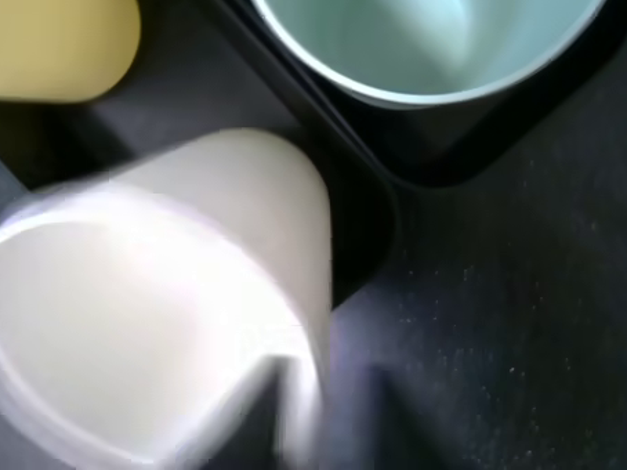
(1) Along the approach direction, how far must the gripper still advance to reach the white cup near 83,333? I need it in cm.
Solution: 0.8 cm.
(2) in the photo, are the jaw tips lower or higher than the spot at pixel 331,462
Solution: Higher.
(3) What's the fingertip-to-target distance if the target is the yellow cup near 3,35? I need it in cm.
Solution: 10.9 cm.
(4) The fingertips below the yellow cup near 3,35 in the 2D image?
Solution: Yes.
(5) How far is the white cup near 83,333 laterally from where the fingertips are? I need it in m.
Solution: 0.062 m to the left.
